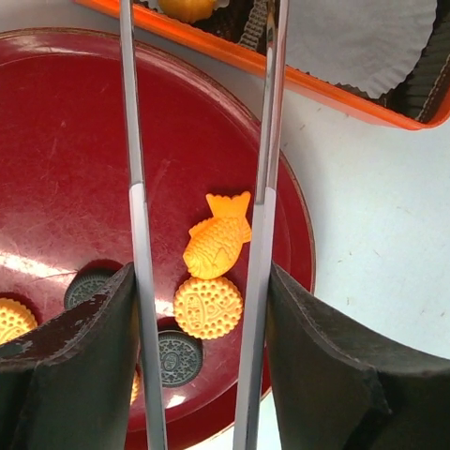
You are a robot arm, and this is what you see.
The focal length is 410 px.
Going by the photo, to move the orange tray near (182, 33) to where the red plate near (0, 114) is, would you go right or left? left
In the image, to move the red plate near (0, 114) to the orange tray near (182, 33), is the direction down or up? up
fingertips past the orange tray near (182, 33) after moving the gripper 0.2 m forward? yes
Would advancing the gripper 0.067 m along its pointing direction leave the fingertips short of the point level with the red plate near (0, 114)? yes
